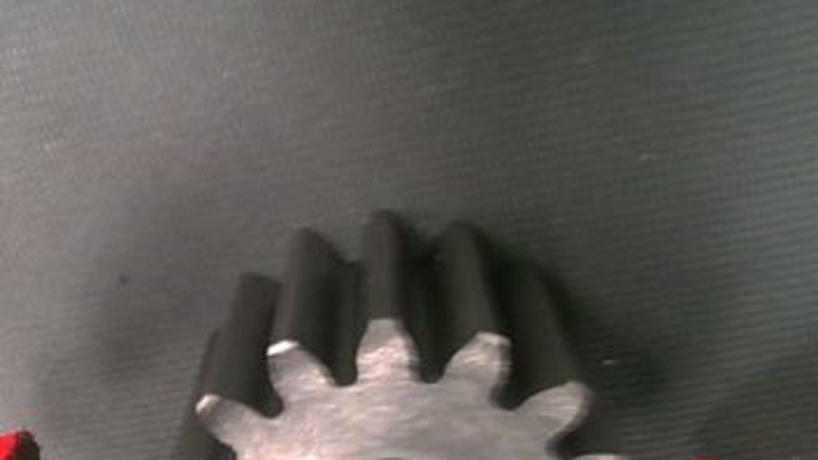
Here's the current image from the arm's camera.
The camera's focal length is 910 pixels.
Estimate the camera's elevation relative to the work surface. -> The camera is 87 millimetres above the work surface.
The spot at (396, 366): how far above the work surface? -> Relative to the work surface, the height of the spot at (396, 366) is 23 millimetres.
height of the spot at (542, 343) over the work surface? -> The spot at (542, 343) is 16 millimetres above the work surface.
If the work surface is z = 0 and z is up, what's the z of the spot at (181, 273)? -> Measured up from the work surface, the spot at (181, 273) is at 0 millimetres.
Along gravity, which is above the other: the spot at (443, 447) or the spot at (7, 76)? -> The one that's higher is the spot at (443, 447).
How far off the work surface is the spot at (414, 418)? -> Relative to the work surface, the height of the spot at (414, 418) is 23 millimetres.
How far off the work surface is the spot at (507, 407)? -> Measured up from the work surface, the spot at (507, 407) is at 23 millimetres.
